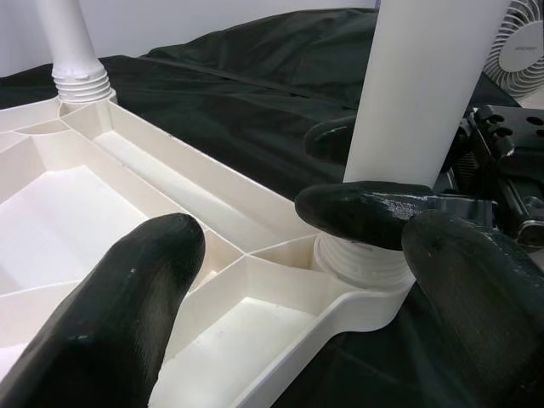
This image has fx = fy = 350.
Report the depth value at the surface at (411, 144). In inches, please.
Roughly 5.8 inches from the viewpoint.
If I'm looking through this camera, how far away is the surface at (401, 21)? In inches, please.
Roughly 5.0 inches.
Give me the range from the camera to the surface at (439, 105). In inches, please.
That's 5.4 inches.
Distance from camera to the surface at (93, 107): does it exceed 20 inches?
no
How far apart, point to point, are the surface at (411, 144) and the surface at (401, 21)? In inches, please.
Estimated: 1.8 inches.
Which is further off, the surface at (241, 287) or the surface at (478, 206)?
The surface at (241, 287) is the farther one.
